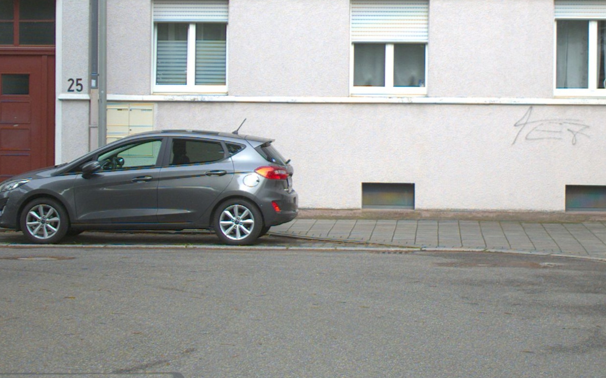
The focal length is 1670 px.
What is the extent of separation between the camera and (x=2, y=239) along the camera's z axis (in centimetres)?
2199

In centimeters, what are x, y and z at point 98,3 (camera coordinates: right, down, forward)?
(-311, -280, 2532)

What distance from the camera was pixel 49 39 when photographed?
2564cm

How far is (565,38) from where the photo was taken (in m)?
24.8

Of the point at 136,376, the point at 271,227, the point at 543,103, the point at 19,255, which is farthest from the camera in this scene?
the point at 543,103

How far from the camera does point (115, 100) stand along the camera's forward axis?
2396cm

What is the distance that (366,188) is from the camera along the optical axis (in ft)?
82.4

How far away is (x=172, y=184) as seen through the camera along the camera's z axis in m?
21.3

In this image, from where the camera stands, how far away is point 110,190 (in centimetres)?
2136

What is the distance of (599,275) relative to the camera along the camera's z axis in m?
17.2

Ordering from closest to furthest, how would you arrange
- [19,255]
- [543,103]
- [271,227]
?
[19,255]
[271,227]
[543,103]

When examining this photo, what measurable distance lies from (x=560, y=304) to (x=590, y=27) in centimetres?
1151

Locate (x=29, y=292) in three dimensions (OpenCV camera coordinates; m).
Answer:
(-2.41, 0.91, 14.72)

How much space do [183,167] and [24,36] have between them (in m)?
7.74

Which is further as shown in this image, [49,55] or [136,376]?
[49,55]

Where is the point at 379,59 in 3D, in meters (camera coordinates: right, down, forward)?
(1.16, -1.95, 25.37)

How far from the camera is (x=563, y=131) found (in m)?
24.9

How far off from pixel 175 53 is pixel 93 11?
4.60 feet

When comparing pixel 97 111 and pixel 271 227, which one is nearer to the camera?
pixel 271 227

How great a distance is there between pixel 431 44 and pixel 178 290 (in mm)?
11200

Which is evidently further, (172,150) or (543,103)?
(543,103)

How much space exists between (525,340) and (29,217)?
35.3 ft

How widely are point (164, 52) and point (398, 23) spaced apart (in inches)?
141
